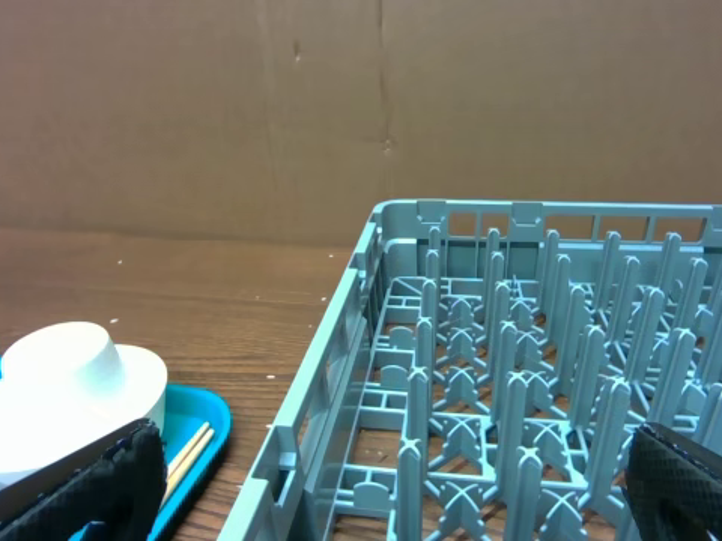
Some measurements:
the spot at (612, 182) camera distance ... 545mm
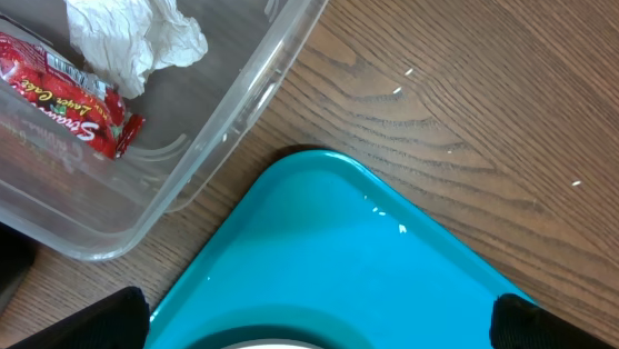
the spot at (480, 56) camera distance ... 249mm
